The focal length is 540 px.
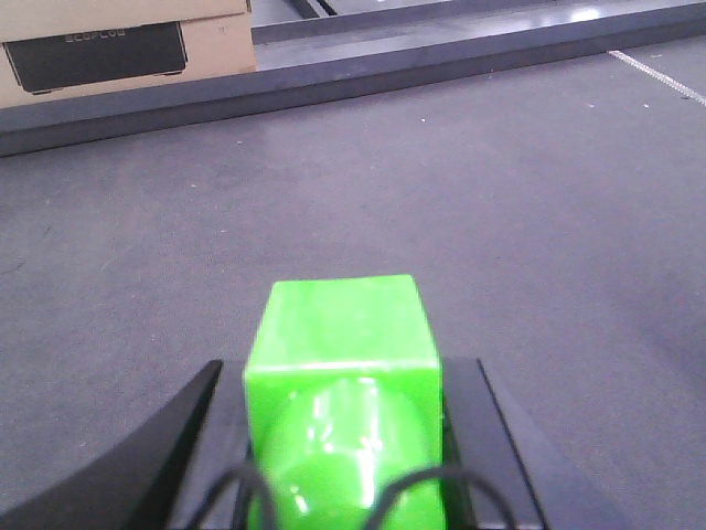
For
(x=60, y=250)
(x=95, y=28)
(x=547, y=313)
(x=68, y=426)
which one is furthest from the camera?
(x=95, y=28)

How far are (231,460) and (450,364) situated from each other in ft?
0.148

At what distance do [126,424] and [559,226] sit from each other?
562 millimetres

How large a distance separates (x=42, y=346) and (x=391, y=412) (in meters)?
0.588

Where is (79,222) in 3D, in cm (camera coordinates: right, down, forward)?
(-34.7, -2.4, 73.1)

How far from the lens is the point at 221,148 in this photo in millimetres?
866

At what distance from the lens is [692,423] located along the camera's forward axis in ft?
1.643

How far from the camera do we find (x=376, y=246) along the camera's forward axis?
0.694 meters

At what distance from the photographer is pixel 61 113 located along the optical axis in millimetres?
821

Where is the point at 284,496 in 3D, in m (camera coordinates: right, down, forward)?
(-0.009, 0.039, 0.083)

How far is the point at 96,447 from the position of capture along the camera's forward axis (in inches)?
19.24

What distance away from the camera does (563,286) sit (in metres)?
0.636

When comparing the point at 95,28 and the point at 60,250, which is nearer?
the point at 60,250

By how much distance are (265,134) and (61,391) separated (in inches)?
19.99

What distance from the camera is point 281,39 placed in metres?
1.135

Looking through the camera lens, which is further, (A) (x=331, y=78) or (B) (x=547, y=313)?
(A) (x=331, y=78)

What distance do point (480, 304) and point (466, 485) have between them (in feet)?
1.829

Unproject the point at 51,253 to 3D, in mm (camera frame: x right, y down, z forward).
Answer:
(-361, 16, 685)

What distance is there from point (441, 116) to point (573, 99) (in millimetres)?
248

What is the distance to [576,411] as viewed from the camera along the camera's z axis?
1.683 ft

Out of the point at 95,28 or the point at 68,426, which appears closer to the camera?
the point at 68,426

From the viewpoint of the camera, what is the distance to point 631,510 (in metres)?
0.441

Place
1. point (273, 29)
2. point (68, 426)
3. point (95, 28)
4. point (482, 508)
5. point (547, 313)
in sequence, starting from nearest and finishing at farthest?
point (482, 508), point (68, 426), point (547, 313), point (95, 28), point (273, 29)
